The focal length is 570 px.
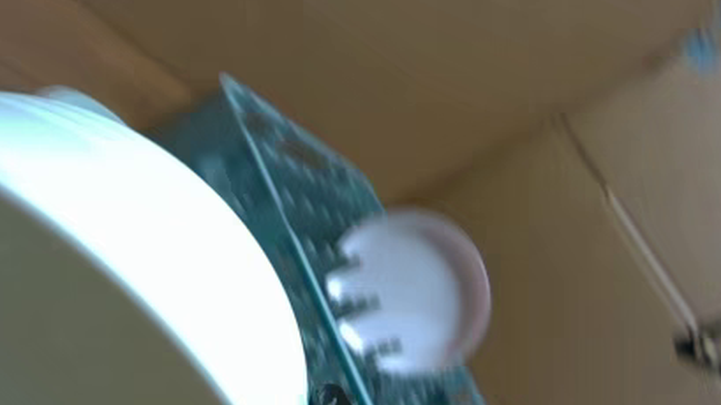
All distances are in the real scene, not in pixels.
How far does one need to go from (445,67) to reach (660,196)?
1.649ft

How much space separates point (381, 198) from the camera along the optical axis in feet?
3.95

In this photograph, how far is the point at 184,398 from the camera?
11.7 centimetres

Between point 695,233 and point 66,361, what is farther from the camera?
point 695,233

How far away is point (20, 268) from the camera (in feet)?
0.37

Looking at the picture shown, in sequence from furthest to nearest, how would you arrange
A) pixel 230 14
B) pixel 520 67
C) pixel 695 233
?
pixel 695 233, pixel 520 67, pixel 230 14

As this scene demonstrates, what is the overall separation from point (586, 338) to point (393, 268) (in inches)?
21.79

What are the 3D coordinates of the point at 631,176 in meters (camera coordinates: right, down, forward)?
(0.508, -0.048, 1.131)

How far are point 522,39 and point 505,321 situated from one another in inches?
20.81

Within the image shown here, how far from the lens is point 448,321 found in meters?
0.68

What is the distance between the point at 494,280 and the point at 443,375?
1.120 ft

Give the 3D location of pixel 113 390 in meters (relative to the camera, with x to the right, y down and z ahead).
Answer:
(-0.053, 0.041, 0.119)

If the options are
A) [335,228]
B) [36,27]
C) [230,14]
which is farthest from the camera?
[335,228]

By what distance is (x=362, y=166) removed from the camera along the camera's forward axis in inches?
41.71

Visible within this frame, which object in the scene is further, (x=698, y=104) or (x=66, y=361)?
(x=698, y=104)

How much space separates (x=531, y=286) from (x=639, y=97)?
0.42 meters

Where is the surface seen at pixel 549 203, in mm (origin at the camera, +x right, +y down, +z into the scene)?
(368, 2, 1170)

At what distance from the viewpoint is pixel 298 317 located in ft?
1.46

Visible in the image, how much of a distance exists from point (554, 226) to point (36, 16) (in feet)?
3.19

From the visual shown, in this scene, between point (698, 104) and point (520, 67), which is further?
point (698, 104)

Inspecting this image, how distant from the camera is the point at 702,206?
3.536 ft

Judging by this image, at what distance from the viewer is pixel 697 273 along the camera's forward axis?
3.446 feet

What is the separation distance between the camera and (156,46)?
64.5cm
